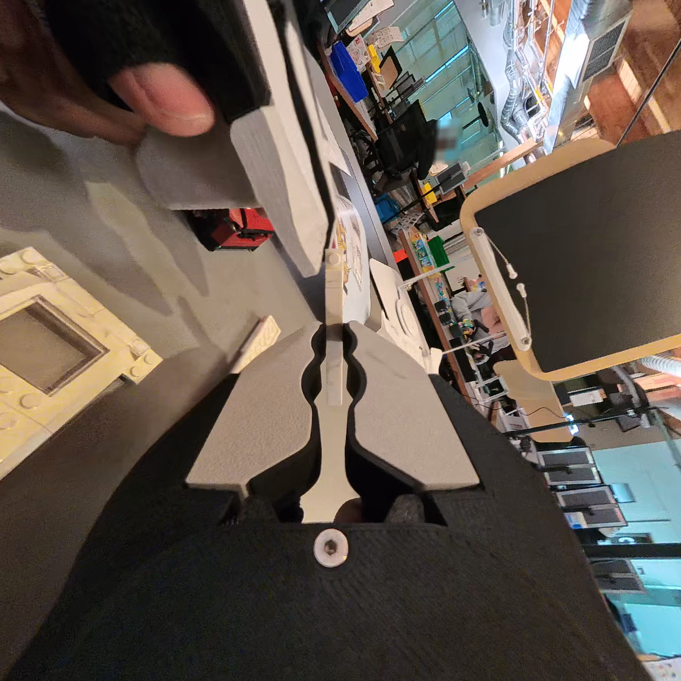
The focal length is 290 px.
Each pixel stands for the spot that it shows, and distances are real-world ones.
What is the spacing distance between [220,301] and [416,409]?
158 mm

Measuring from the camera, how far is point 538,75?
16.028 feet

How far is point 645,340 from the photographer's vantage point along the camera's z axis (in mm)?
427

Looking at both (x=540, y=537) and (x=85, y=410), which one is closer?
(x=540, y=537)

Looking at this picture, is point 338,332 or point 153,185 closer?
point 153,185

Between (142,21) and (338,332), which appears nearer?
(142,21)

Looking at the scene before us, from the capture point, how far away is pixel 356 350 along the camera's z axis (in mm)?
108

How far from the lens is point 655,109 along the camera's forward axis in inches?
125.99

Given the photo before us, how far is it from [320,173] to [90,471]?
151mm

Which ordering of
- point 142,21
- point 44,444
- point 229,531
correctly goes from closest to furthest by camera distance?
1. point 229,531
2. point 142,21
3. point 44,444

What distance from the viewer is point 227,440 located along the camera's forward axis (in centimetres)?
7.3

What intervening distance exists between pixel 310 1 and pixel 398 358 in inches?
91.10

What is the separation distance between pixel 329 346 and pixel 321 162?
0.080 m

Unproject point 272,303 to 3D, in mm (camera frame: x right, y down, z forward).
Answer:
(-55, -30, 238)

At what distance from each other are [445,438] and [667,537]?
8.083 meters

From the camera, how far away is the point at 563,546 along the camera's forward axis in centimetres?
5.4

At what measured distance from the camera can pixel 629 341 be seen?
433 millimetres

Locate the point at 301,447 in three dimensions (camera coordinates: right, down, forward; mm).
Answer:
(-10, 26, 71)

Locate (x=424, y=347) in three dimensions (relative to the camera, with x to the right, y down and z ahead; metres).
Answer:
(0.158, 0.012, 0.551)

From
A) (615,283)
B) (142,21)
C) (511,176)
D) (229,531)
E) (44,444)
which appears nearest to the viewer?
(229,531)

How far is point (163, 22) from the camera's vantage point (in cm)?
7.5

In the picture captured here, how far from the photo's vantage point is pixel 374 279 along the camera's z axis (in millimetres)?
461

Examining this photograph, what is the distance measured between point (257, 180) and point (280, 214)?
0.012 meters
